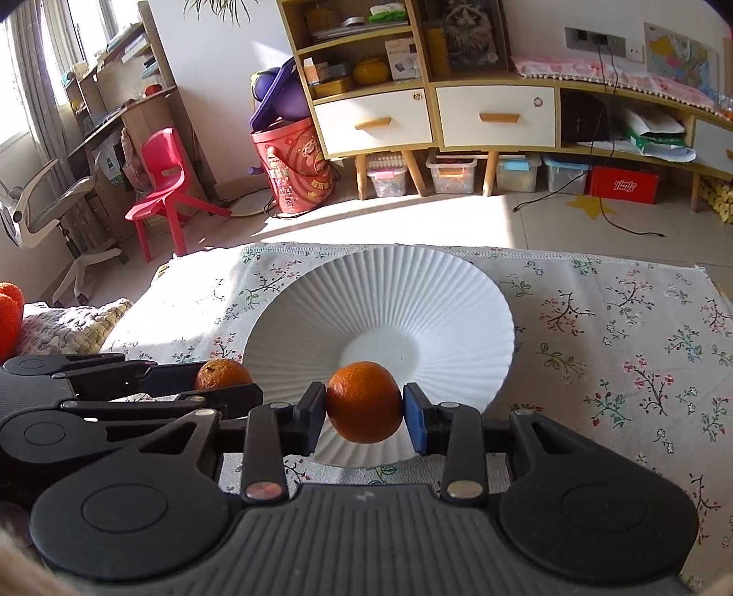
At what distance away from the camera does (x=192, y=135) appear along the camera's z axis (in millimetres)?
1396

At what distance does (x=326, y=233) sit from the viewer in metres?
1.11

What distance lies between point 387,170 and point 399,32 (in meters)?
0.49

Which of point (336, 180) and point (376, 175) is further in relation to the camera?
point (336, 180)

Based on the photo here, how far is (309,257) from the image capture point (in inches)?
15.86

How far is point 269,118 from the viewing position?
105.7cm

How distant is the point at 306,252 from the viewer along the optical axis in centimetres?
41.0

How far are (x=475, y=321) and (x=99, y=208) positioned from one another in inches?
85.55

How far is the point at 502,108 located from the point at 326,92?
54.6cm

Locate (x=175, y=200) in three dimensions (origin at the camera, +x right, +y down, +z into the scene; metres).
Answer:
(-0.735, -0.439, 1.137)

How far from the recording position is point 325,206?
1243mm

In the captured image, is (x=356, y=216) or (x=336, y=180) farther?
(x=336, y=180)

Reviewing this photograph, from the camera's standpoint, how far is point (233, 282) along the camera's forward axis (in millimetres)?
399

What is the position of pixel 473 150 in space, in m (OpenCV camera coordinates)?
(0.341, -0.500, 0.933)

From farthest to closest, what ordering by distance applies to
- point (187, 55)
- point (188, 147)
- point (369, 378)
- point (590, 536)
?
point (188, 147)
point (187, 55)
point (369, 378)
point (590, 536)

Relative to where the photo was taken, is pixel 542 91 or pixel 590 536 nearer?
pixel 590 536

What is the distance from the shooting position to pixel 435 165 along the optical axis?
1050 millimetres

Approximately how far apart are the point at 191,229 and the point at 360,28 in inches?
44.76

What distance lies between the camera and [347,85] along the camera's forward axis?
935mm

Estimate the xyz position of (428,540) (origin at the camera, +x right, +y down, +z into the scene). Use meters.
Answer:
(0.010, 0.036, 0.044)

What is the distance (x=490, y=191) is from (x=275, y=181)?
0.77m

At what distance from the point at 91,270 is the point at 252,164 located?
1084mm

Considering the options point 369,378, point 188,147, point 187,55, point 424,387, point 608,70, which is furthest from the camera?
point 188,147
